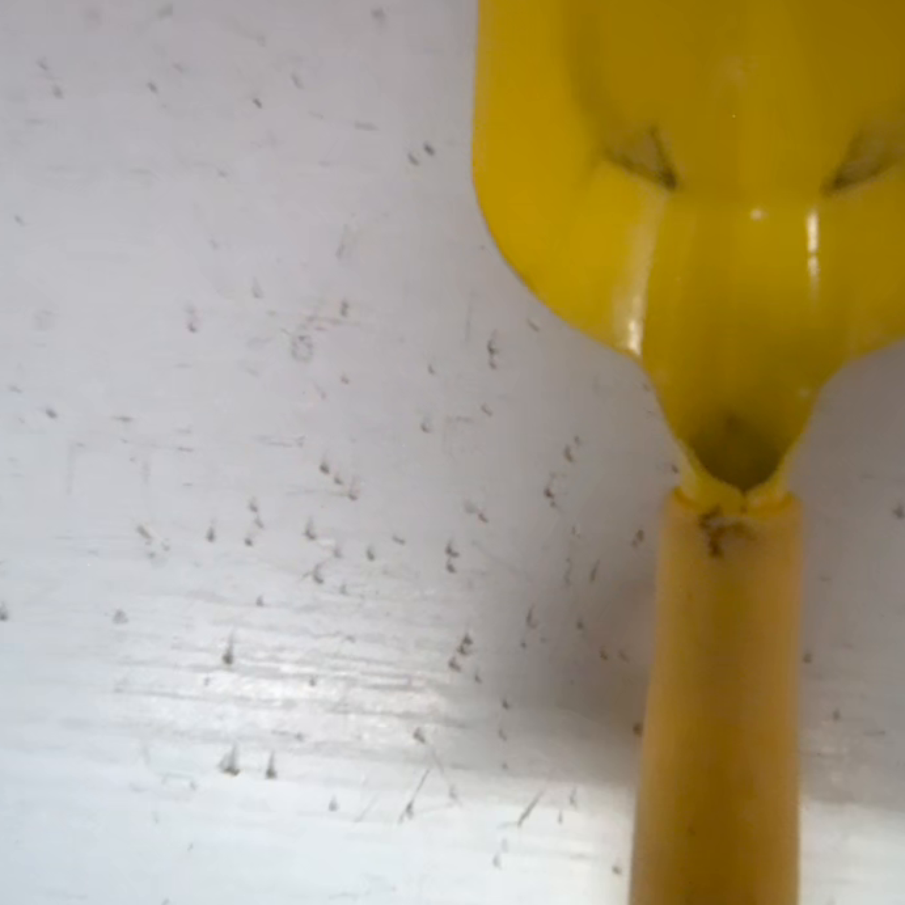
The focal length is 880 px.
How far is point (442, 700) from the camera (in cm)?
13.5
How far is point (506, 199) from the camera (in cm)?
10.4
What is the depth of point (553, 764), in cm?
13.6
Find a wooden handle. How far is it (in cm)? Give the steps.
Position in the image: (714, 842)
Edge pixels: (632, 867), (798, 873)
Apparent size = sqrt((798 - 632)^2 + (873 - 867)^2) = 166 px
True size ≈ 2.1 cm
Distance from the camera = focal length * true size / apparent size = 880 * 2.1 / 166 = 11.1 cm
